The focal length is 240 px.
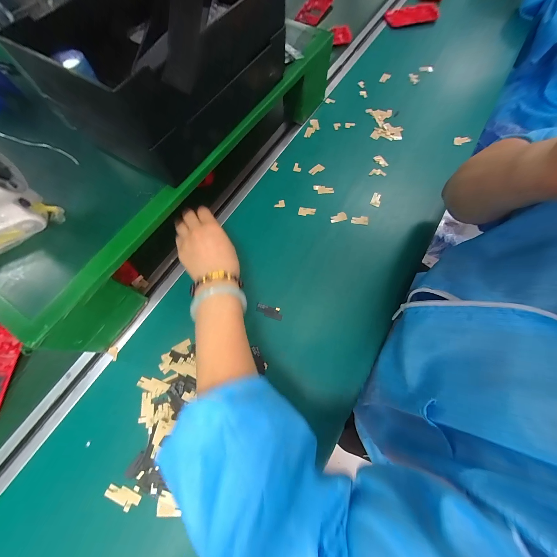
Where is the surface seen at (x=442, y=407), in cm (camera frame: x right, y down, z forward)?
(13.7, 10.8, 19.8)

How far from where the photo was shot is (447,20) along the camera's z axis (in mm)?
573

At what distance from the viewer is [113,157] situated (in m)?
0.320

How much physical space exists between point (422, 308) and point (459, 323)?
3.5 centimetres

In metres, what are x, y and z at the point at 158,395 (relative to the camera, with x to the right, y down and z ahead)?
(-0.155, 0.151, 0.305)

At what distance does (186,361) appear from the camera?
317mm

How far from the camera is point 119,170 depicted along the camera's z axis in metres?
0.320

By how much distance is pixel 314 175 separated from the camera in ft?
1.404

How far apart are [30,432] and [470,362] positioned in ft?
1.620

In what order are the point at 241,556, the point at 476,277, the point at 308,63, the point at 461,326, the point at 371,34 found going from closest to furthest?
the point at 241,556, the point at 461,326, the point at 476,277, the point at 308,63, the point at 371,34

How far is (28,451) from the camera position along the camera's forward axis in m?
0.284

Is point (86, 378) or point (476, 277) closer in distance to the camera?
point (476, 277)

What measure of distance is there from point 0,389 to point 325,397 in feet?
1.371

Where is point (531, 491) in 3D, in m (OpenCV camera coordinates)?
(0.140, 0.119, 0.132)

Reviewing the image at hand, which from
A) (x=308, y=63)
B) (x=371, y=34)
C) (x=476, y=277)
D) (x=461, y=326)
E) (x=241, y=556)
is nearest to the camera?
(x=241, y=556)

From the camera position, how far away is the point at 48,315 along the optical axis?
240mm

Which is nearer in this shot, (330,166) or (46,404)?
(46,404)

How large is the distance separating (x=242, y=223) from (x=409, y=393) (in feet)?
1.048

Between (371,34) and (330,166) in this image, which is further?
(371,34)

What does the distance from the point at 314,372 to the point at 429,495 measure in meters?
0.182

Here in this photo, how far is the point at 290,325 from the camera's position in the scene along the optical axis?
0.344 m

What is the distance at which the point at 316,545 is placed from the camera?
0.435 ft

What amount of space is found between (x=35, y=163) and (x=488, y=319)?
0.536m
